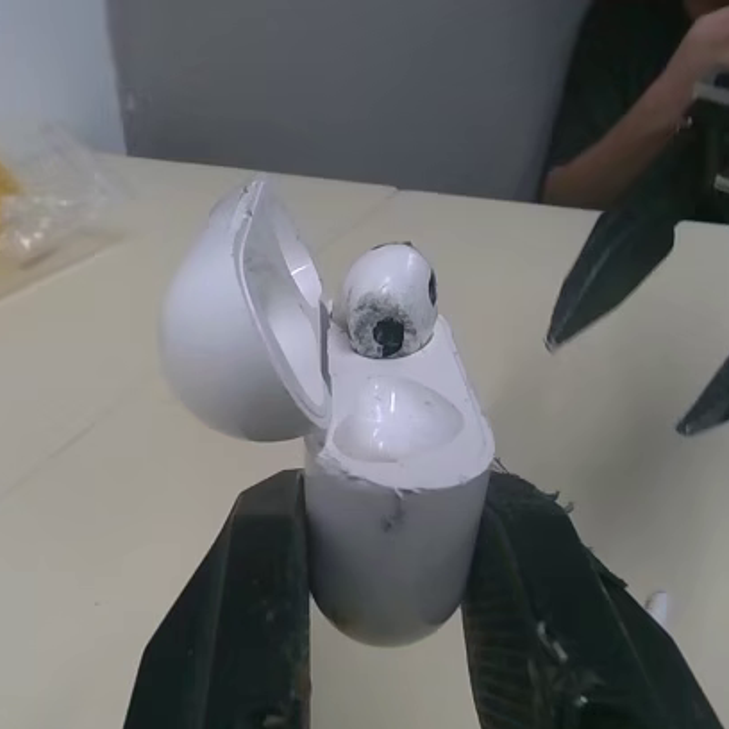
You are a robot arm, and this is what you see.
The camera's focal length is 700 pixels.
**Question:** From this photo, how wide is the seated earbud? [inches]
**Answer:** 0.5 in.

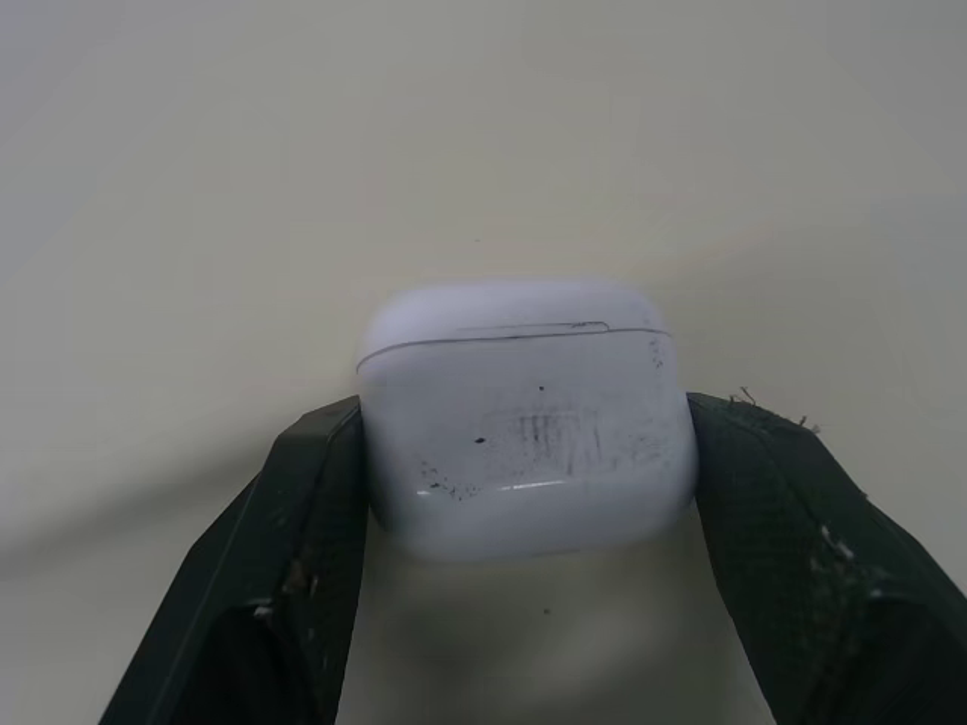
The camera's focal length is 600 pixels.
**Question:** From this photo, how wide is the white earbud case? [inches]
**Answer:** 1.9 in.

